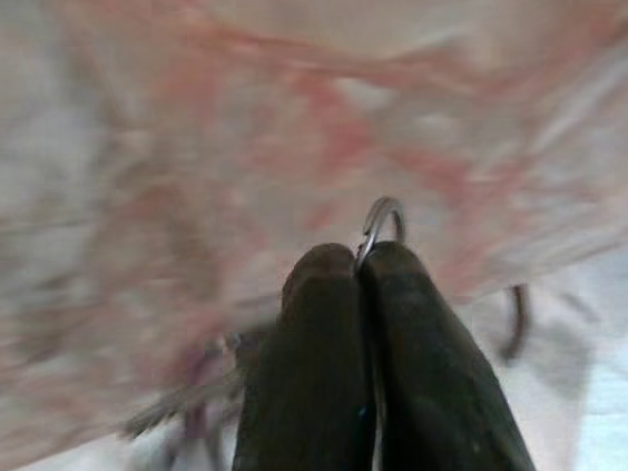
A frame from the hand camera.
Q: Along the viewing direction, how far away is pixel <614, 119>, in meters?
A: 0.283 meters.
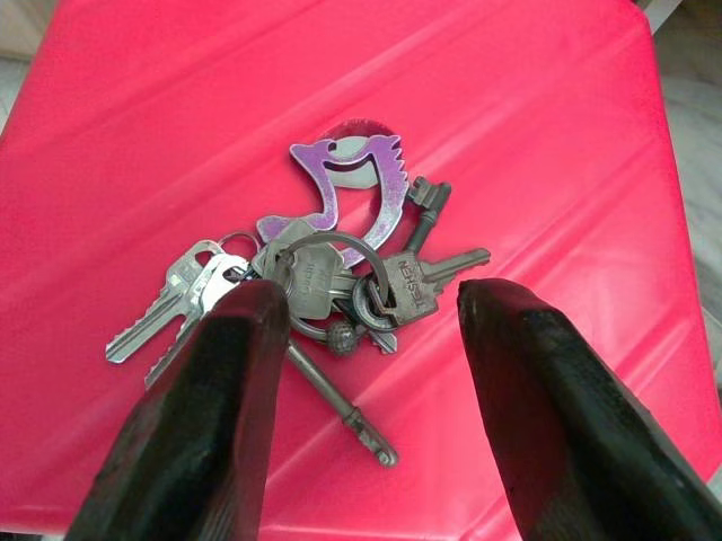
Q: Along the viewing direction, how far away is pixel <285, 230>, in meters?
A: 0.141 meters.
